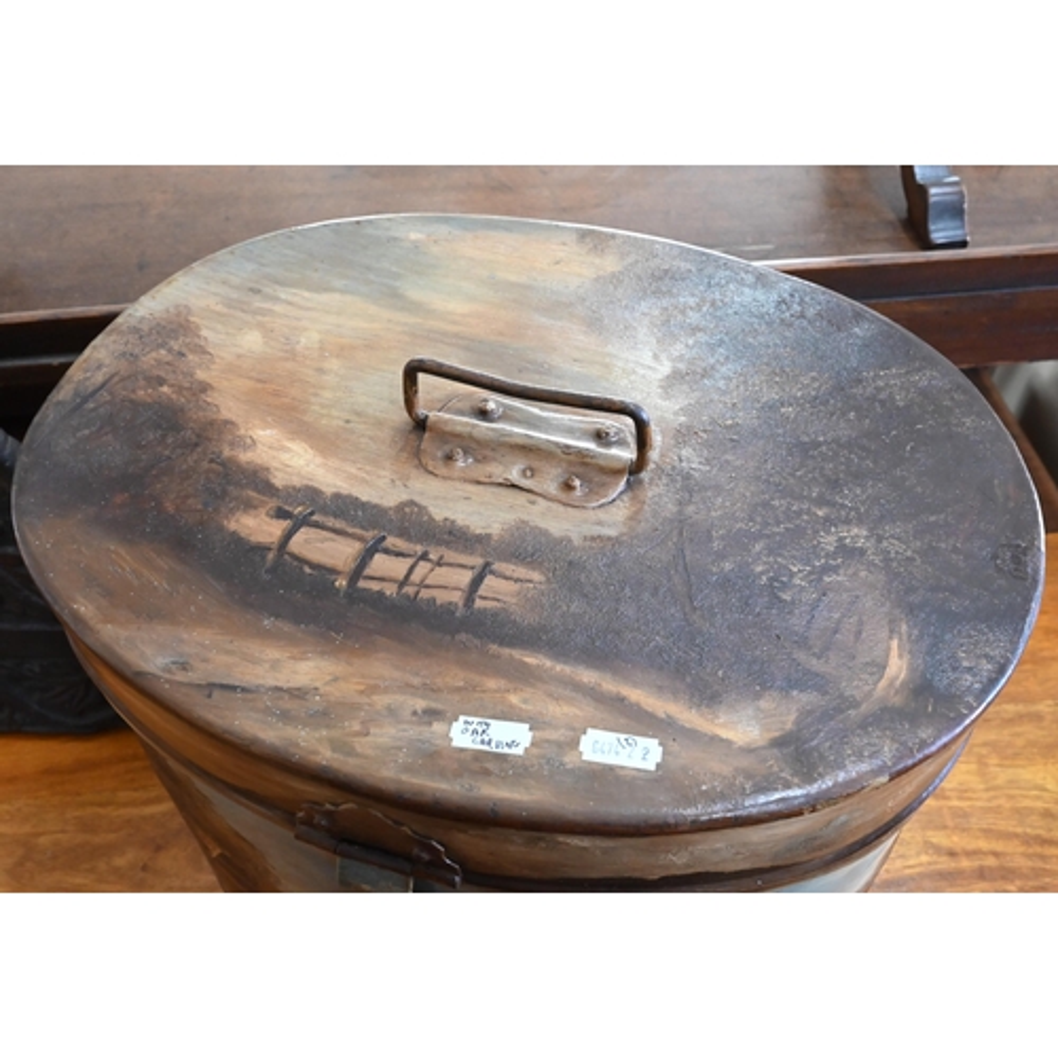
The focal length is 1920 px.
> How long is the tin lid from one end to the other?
about 15.6 in
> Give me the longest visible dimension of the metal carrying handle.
about 3.9 in
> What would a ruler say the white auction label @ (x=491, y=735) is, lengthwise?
about 1.2 in
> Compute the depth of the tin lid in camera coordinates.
about 29.4 in
